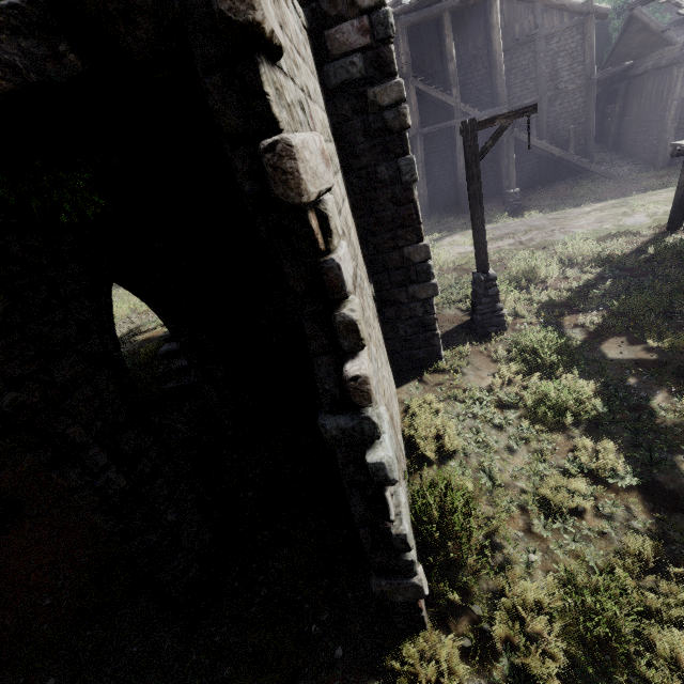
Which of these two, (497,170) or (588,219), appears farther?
(497,170)

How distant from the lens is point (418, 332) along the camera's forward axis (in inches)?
319

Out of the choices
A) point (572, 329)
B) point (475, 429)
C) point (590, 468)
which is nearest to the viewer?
point (590, 468)

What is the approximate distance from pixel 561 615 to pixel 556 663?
596mm

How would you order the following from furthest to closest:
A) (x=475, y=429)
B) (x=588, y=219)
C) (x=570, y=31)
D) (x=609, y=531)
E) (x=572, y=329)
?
(x=570, y=31), (x=588, y=219), (x=572, y=329), (x=475, y=429), (x=609, y=531)

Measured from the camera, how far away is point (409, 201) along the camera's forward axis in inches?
264

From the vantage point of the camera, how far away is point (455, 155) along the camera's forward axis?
21.8 meters

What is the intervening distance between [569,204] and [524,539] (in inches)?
711

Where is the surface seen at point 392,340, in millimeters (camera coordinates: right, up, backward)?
(1223, 39, -8242)

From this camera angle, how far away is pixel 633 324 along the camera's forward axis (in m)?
8.39

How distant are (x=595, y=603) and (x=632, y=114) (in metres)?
27.4

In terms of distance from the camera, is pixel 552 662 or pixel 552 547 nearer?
pixel 552 662

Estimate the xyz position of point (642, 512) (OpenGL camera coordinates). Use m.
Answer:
(4.29, -2.43, -4.87)

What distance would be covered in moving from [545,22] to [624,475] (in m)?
24.1

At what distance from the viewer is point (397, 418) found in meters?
6.38

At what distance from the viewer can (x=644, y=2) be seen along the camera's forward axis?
19.0 meters

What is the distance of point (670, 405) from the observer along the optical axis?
635 centimetres

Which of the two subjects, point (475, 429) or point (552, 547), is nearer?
point (552, 547)

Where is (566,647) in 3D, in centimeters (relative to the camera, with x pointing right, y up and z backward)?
(256, -347, -389)

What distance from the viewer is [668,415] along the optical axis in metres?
6.20

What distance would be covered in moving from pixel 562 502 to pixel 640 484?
49.0 inches

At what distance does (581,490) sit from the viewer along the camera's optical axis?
537cm

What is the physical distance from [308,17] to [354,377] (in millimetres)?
6149
